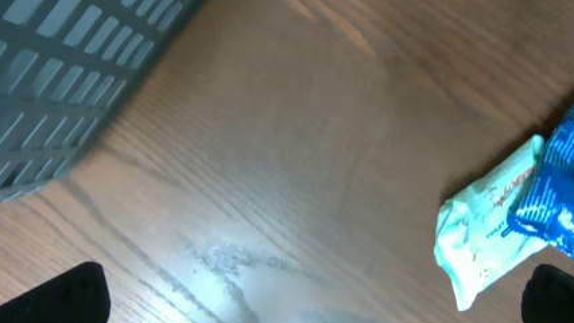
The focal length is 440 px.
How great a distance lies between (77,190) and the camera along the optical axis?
1.297 feet

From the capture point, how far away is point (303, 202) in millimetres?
372

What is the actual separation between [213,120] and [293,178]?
8.5cm

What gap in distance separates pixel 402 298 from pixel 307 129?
0.525 ft

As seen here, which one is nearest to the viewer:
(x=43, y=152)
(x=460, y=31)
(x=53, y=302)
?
(x=53, y=302)

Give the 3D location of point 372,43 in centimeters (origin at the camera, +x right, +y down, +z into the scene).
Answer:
(7.3, -10.1, 36.4)

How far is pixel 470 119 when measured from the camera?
35.5 centimetres

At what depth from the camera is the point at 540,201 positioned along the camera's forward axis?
11.79 inches

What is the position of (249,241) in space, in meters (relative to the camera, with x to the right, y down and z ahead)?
(-0.030, 0.067, 0.377)

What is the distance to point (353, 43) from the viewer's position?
14.41 inches

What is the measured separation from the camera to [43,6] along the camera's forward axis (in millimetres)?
202

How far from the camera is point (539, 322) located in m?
0.090

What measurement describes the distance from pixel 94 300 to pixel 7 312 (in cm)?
2.6

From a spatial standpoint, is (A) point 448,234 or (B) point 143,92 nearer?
(A) point 448,234

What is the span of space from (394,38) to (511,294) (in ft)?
0.763

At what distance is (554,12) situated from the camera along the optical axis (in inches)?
13.62

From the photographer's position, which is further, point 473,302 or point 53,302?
point 473,302

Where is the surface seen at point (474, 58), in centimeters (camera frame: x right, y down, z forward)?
(15.8, -8.7, 35.4)

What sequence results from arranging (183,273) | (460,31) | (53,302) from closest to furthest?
1. (53,302)
2. (460,31)
3. (183,273)

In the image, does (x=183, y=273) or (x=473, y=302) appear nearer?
(x=473, y=302)

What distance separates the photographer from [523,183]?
0.316 metres

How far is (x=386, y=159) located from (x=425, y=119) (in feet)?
0.155

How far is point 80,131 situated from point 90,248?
0.114m
